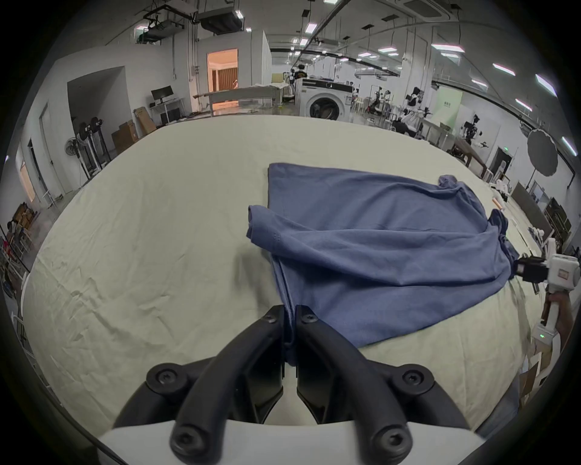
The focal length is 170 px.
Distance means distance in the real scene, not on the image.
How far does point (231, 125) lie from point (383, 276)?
2.331 feet

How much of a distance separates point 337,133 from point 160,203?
601mm

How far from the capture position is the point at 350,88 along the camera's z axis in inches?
55.16

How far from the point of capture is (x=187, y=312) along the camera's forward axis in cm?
13.1

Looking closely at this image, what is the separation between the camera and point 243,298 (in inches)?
5.84

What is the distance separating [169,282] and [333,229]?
0.651 feet

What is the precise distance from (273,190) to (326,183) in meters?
0.090

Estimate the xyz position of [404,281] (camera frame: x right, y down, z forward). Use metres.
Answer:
(0.132, 0.057, 0.166)

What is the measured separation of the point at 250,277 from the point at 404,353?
0.177 metres

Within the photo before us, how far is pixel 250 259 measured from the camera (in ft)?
0.581

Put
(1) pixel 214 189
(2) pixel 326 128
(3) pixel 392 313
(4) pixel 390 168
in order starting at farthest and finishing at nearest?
1. (2) pixel 326 128
2. (4) pixel 390 168
3. (1) pixel 214 189
4. (3) pixel 392 313

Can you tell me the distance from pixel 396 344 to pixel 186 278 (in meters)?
0.224

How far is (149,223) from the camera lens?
0.200 meters

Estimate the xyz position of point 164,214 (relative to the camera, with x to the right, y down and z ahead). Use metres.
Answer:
(-0.192, -0.028, 0.214)

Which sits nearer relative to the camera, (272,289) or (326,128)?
(272,289)

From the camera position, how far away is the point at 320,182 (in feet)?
0.899

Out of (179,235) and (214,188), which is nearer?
(179,235)

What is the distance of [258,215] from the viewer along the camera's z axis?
173 millimetres

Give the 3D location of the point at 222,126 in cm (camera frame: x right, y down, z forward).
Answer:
(-27.0, -42.0, 56.3)

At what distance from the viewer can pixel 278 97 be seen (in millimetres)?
1462

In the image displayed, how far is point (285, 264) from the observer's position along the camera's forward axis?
0.167 meters

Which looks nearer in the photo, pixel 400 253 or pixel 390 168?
pixel 400 253

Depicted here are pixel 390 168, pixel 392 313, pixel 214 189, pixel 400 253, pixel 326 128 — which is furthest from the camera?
pixel 326 128
